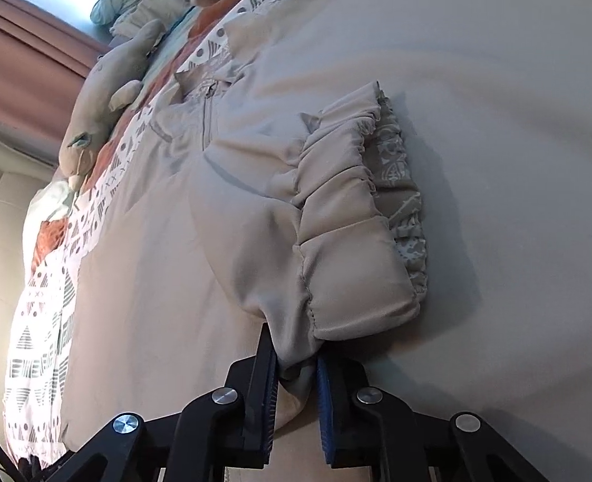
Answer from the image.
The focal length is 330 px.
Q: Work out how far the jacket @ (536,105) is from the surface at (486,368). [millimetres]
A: ~96 mm
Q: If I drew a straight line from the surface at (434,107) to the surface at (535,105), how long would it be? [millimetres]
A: ~46 mm
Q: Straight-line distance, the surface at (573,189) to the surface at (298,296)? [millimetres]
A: ~96 mm
